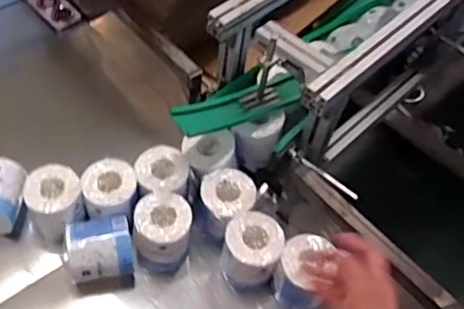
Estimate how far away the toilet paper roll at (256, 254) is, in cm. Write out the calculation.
Opposite edges: (251, 210), (251, 288)
Actual span ≈ 13.7 cm
Span in the image = 288 − 210 = 78 px
Focal length ≈ 550 px
Depth = focal length × actual span ÷ span in the image = 550 × 13.7 ÷ 78 = 96.6 cm
